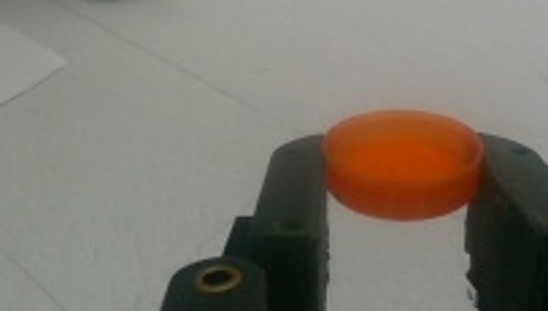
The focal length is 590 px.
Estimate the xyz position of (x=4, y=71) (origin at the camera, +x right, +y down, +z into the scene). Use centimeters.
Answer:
(-10.5, -3.3, 24.5)

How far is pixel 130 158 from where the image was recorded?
0.204 meters

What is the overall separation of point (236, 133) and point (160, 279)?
6.2 cm

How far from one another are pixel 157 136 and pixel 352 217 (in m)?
0.076

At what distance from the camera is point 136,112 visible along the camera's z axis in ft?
0.725

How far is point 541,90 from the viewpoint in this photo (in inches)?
8.45

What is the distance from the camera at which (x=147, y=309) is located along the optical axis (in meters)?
0.161

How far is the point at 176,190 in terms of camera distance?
19.1 centimetres

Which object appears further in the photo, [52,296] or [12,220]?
[12,220]

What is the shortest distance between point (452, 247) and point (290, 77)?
0.319 feet

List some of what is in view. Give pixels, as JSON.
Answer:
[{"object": "flat orange round cap", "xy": [403, 160]}]

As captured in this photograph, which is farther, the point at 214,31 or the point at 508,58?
the point at 214,31

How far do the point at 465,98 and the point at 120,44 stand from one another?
143mm

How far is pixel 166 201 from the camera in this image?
18.8 centimetres

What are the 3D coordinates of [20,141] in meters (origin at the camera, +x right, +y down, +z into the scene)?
(-0.086, -0.005, 0.214)

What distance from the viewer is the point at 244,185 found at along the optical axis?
0.625 feet

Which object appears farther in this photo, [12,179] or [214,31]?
[214,31]

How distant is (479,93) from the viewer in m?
0.215
